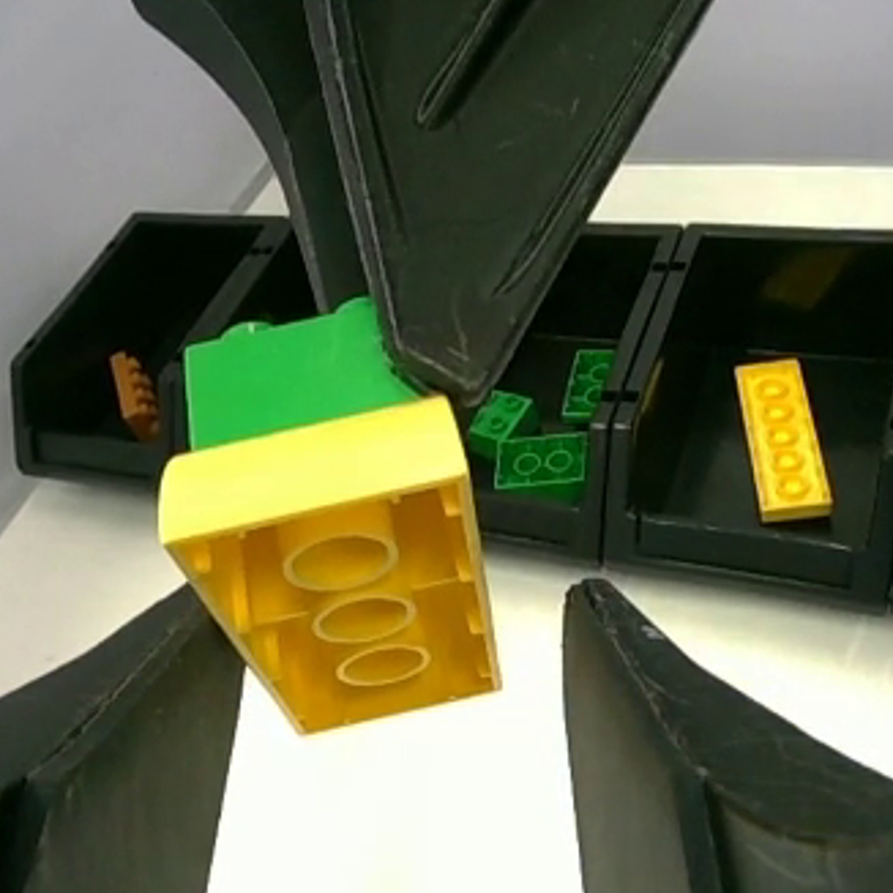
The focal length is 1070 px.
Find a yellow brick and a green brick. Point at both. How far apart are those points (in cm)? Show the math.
Yellow brick: at (323, 542), depth ≈ 12.1 cm
Green brick: at (263, 380), depth ≈ 13.1 cm
Offset across the image ≈ 2.1 cm
Depth offset = 13.1 − 12.1 = 1.0 cm
Straight-line distance = √(offset across the image² + depth offset²) = √(2.1² + 1.0²) = 2.3 cm
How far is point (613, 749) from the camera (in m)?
0.106
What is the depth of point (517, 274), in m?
0.131
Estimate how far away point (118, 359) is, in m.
0.662
